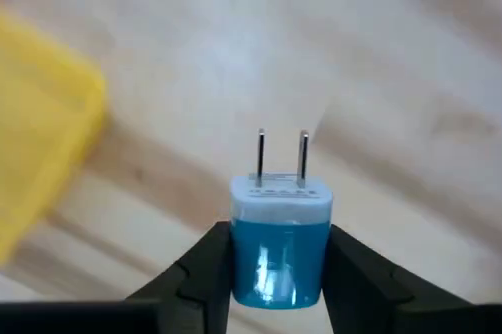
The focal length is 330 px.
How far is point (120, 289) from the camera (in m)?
0.227
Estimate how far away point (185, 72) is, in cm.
23.1
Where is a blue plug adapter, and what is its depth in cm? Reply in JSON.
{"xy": [281, 201], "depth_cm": 8.8}
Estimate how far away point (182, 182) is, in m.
0.231
